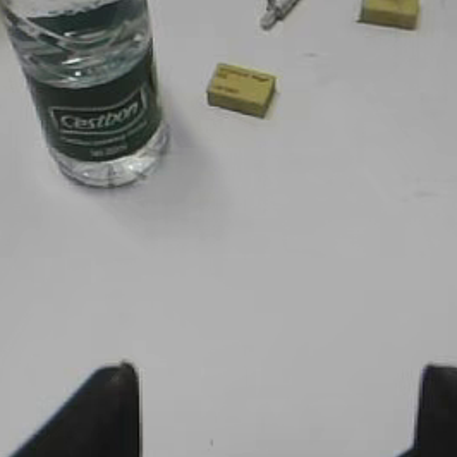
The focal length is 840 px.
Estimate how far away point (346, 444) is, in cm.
34.4
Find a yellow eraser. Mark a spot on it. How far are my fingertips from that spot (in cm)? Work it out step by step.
Where the fingertips would meet: at (275, 448), depth: about 12.0 cm
Yellow eraser: at (239, 88), depth: about 43.6 cm
Forward = object depth - fingertip depth = 43.6 - 12.0 = 31.6 cm
Right of the fingertips: about -1.1 cm
Down from the fingertips: about -9.2 cm
Total distance = sqrt(forward^2 + right^2 + down^2) = sqrt(31.6^2 + (-1.1)^2 + (-9.2)^2) = 32.9 cm
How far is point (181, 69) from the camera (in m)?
0.458
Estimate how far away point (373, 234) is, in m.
0.399
